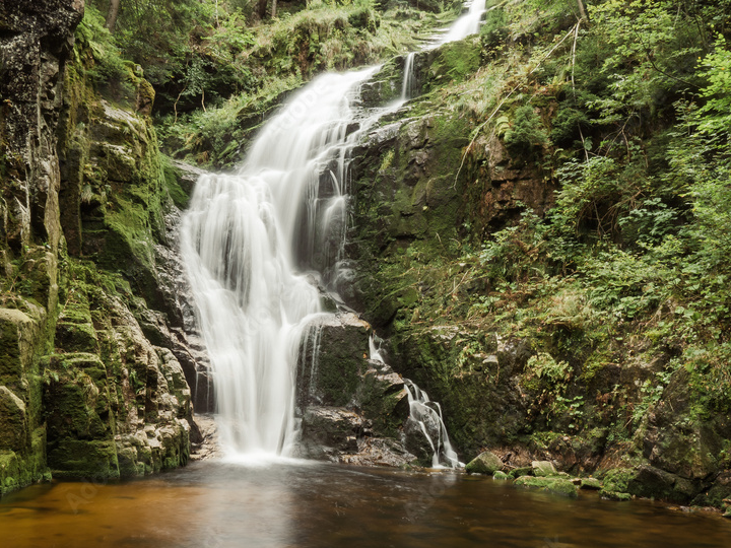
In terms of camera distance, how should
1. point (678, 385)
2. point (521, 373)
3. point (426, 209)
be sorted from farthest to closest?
1. point (426, 209)
2. point (521, 373)
3. point (678, 385)

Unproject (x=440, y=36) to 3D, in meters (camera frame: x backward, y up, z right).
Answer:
(-23.99, 10.33, 3.25)

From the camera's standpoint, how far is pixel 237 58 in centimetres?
2129

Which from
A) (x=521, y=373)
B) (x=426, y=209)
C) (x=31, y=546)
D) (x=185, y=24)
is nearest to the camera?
(x=31, y=546)

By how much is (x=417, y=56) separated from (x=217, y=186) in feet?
26.6

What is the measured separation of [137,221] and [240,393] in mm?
3726

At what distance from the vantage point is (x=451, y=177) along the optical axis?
41.4 feet

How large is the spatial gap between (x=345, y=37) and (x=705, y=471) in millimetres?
19896

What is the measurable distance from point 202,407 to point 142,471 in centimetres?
254

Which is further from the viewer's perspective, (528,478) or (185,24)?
(185,24)

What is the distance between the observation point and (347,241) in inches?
521

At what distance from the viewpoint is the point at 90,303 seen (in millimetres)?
8401

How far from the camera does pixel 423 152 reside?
13095mm

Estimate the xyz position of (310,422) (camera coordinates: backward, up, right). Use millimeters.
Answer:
(-10048, -2742, -1014)

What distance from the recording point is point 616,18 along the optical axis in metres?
9.81

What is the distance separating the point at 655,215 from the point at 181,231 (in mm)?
9446

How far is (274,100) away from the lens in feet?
61.8

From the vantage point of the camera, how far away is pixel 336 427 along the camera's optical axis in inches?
390

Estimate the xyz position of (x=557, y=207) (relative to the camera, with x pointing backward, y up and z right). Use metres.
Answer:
(-10.68, 1.30, 3.78)

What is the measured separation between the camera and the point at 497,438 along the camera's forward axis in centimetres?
910

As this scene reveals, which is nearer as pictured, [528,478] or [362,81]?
[528,478]

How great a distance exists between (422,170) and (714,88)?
6658mm
